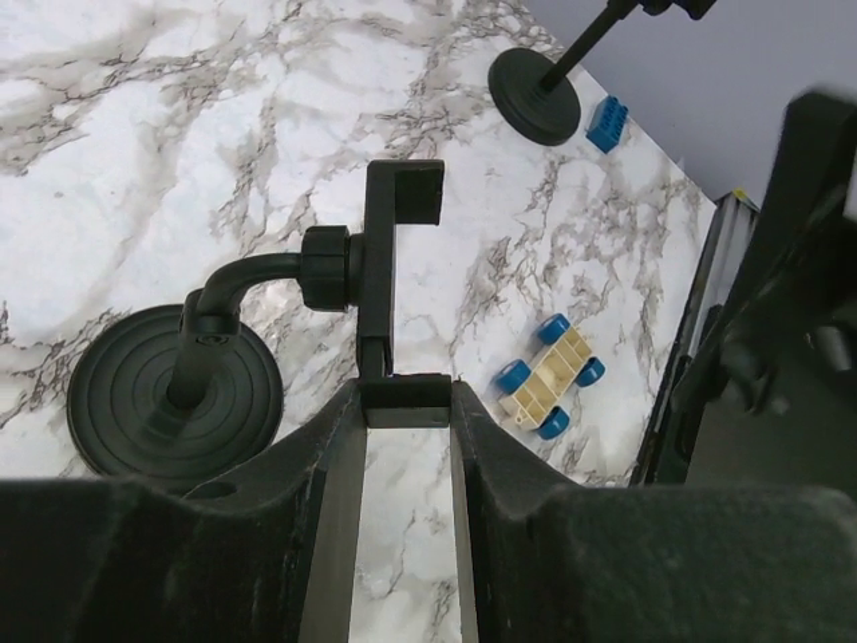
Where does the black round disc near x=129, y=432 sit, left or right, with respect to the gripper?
left
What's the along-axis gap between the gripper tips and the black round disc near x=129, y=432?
52 millimeters
